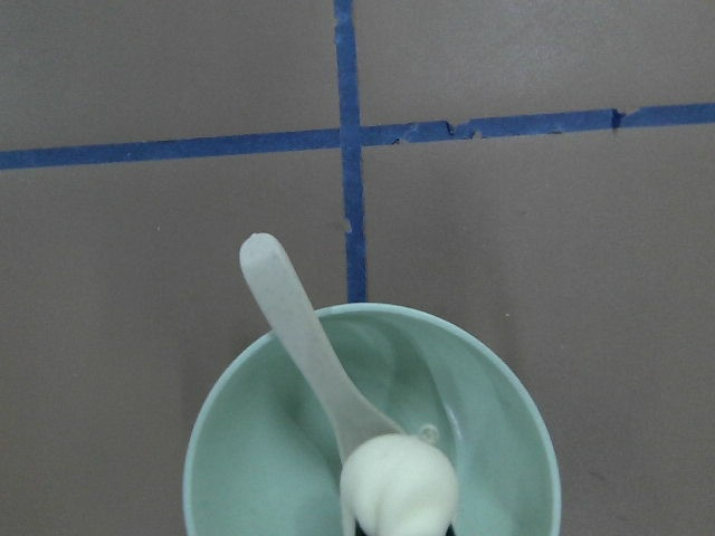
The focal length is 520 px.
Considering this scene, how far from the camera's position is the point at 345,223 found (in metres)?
0.25

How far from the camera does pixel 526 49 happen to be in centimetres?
25.0

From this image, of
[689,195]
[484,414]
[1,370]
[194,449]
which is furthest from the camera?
[1,370]

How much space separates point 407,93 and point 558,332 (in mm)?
135

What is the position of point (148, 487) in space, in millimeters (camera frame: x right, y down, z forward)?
(-102, 107, 250)

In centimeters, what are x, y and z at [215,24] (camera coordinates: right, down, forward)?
(-7.4, -12.4, 26.5)

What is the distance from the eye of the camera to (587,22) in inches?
9.81

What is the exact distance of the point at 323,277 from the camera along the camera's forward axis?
0.820 feet

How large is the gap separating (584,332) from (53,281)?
0.857ft

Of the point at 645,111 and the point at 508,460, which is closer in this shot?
the point at 508,460

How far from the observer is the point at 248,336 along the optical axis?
0.25 meters

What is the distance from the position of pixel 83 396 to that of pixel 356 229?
0.522 ft

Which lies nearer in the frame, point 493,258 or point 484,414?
point 484,414

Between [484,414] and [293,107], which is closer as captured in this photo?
[484,414]

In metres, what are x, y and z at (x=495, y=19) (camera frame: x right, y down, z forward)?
(0.067, -0.121, 0.253)

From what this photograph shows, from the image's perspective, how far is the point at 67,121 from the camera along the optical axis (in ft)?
0.88

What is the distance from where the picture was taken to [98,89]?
0.27 meters

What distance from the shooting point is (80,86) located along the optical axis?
0.880 feet

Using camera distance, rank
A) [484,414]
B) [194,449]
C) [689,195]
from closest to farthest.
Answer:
[194,449] < [484,414] < [689,195]

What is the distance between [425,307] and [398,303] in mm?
13

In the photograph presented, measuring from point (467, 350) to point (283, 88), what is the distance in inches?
6.23

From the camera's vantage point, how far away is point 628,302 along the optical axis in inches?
9.38

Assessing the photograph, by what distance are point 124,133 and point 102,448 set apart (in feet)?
0.52
